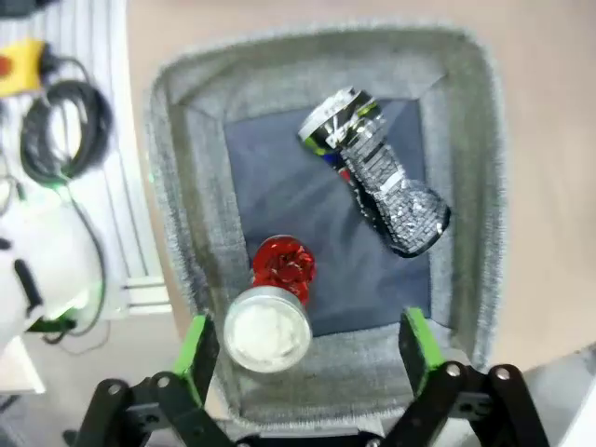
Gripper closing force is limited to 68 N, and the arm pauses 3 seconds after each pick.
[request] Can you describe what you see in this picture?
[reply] A grey fabric basket holding two crushed cans sits on a light tan surface, with my black and green gripper fingers at the bottom edge and some cables off to the left.
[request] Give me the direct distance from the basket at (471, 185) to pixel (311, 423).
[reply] 22.9 cm
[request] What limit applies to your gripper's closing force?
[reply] 68 N
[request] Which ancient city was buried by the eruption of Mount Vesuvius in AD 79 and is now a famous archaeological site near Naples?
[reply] Pompeii was buried by that eruption.
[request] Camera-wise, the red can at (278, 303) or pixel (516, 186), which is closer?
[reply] The red can at (278, 303)
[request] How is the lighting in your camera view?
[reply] The scene is brightly lit, with some washed-out pale areas.
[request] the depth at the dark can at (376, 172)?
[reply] 23.9 cm
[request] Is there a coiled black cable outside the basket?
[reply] Yes, a coiled black cable lies to the left of the basket.
